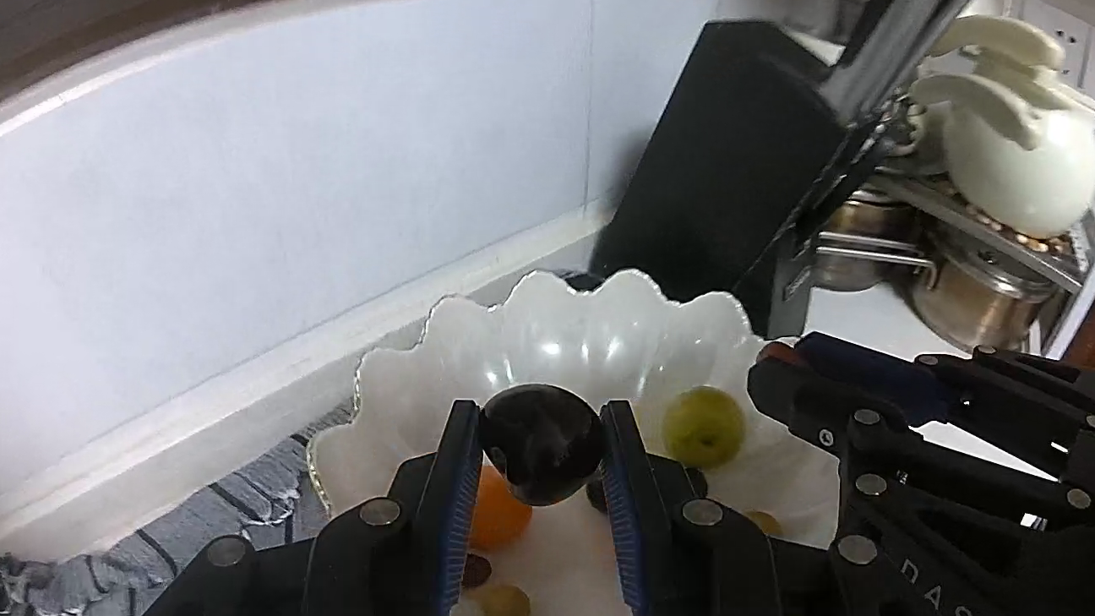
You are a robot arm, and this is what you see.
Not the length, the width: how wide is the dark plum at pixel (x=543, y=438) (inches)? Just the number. 1.0
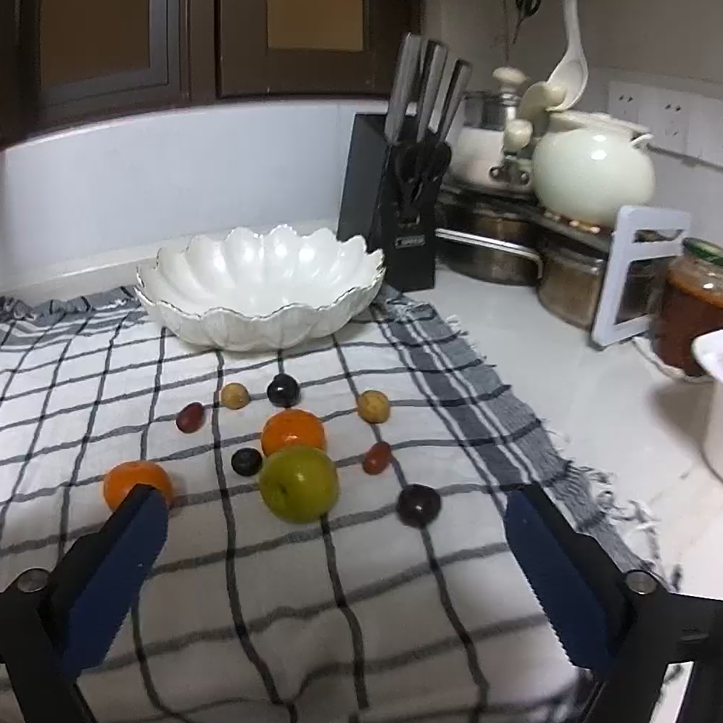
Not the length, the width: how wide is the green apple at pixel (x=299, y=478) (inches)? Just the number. 1.9
